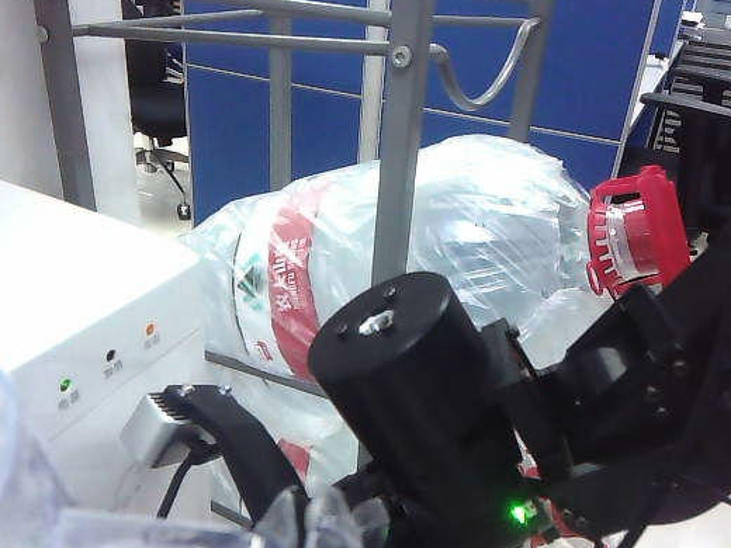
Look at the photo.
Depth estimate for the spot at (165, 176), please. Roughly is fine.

118 inches

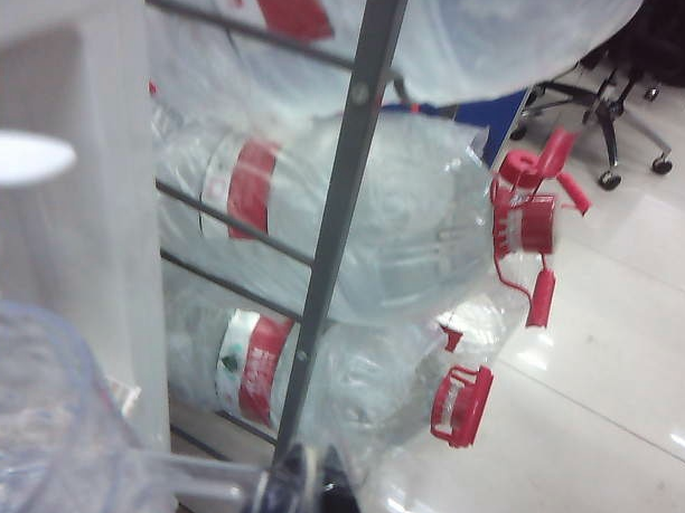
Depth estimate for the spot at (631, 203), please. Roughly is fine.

67 inches

